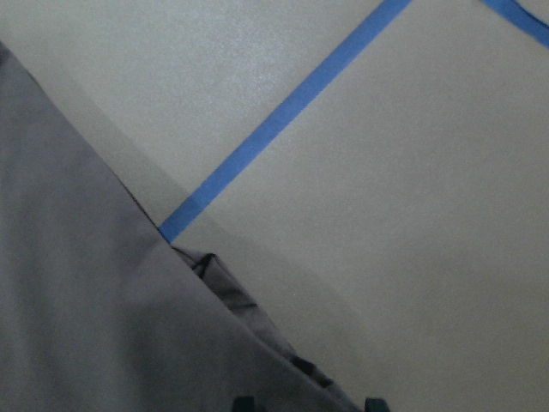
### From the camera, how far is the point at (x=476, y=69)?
approximately 17.5 centimetres

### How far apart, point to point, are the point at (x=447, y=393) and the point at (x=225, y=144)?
approximately 14.3 centimetres

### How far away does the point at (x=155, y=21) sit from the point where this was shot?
approximately 21.2 centimetres

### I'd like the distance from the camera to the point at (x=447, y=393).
approximately 15.6 centimetres

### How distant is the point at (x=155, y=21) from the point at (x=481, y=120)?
approximately 17.0 centimetres

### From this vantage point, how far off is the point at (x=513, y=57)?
approximately 17.3 centimetres

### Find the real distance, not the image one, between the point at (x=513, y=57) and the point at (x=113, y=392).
approximately 22.4 centimetres

